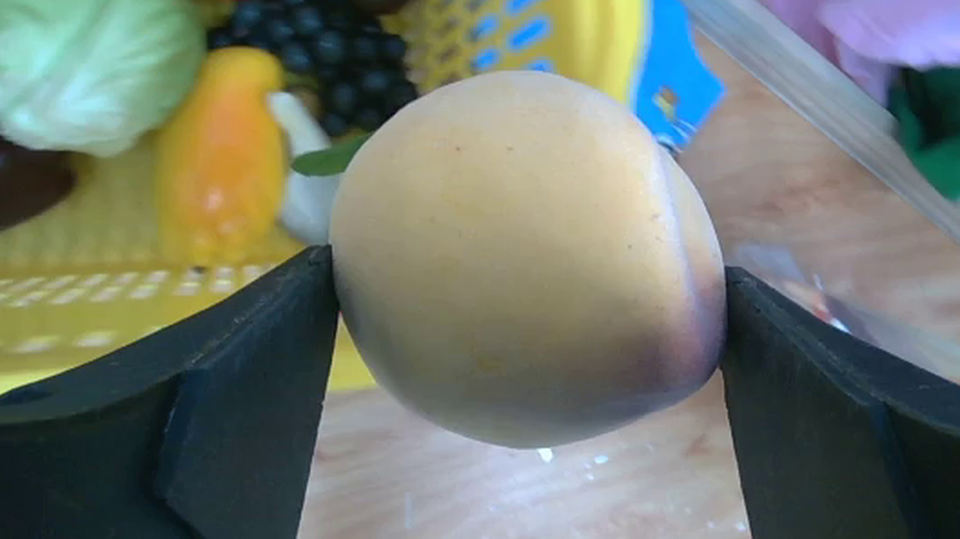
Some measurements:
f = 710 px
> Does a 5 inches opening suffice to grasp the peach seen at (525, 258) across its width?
Yes.
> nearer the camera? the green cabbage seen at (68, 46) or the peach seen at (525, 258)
The peach.
